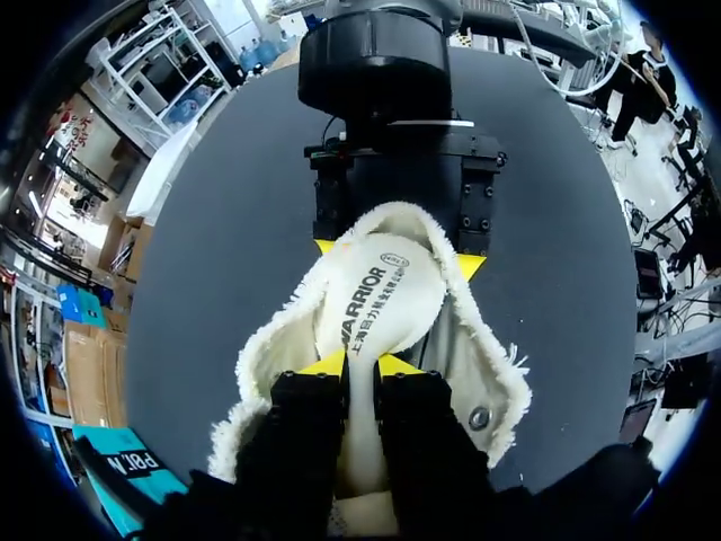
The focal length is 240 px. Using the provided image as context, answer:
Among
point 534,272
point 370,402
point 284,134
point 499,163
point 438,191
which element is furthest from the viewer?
point 284,134

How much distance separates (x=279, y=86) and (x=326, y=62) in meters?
0.432

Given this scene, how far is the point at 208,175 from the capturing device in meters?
0.295

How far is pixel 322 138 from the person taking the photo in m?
0.251

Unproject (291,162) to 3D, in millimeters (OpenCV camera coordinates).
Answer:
(-83, -118, 249)

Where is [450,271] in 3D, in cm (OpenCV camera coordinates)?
(4.5, 0.3, 11.8)

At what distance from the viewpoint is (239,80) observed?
2.183 meters

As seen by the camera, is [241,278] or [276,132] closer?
[241,278]

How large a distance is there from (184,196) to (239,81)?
3.359 metres

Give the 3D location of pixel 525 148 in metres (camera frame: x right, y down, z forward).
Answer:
(0.175, -0.126, 0.189)

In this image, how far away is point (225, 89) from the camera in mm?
2156

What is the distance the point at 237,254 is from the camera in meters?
0.224

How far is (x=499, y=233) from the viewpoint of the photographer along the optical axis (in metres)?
0.171

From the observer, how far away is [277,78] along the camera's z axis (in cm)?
37.5

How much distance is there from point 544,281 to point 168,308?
0.409 metres

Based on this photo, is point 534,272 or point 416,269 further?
point 534,272

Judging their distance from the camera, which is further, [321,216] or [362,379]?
[321,216]

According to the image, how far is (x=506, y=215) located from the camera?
0.173 meters

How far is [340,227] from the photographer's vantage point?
0.169m

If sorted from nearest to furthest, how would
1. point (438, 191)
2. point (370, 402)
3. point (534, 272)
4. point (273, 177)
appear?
1. point (370, 402)
2. point (534, 272)
3. point (438, 191)
4. point (273, 177)

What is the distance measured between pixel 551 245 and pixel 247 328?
0.279 metres

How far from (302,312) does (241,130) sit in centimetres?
37.0

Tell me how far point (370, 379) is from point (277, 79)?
55.8cm
